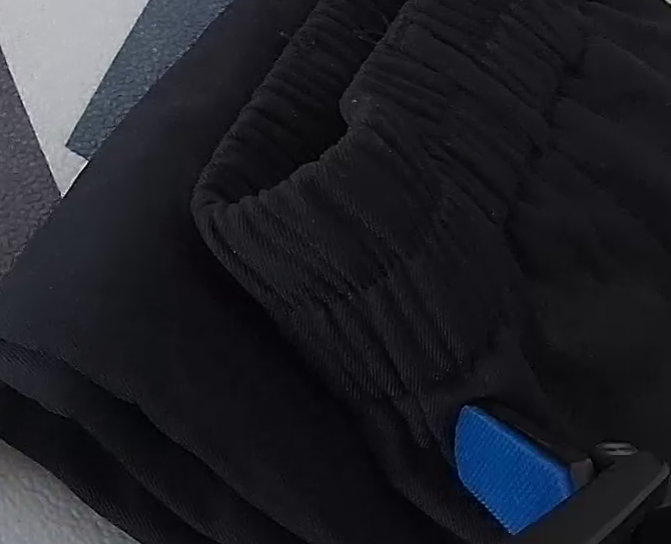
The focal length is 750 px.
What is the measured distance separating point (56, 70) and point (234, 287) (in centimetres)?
8.3

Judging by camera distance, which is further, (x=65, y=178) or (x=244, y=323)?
(x=65, y=178)

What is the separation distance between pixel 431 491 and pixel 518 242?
0.070 metres

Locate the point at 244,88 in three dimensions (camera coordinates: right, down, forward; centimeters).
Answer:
(-2.1, -4.4, 17.3)

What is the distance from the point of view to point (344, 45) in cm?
18.2

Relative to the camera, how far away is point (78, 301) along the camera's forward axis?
0.135 m

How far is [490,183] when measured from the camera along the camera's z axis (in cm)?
18.5

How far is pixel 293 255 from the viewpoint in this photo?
0.480 ft

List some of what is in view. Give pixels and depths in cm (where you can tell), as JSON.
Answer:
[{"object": "ribbed elastic waistband", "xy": [375, 87], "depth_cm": 17.6}, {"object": "folded black garment", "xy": [465, 207]}]

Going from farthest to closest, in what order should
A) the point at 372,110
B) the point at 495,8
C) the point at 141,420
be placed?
the point at 495,8
the point at 372,110
the point at 141,420

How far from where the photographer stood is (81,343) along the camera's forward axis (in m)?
0.131

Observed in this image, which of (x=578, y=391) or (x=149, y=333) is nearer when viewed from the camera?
(x=149, y=333)

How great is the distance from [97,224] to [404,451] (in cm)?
7.7

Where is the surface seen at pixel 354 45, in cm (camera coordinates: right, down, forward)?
(0.6, -5.7, 18.3)

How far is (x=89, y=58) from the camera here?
0.189 m

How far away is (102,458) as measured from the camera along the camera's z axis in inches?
5.69

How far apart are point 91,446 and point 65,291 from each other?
33 mm

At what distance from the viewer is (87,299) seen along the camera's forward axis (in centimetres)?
13.6
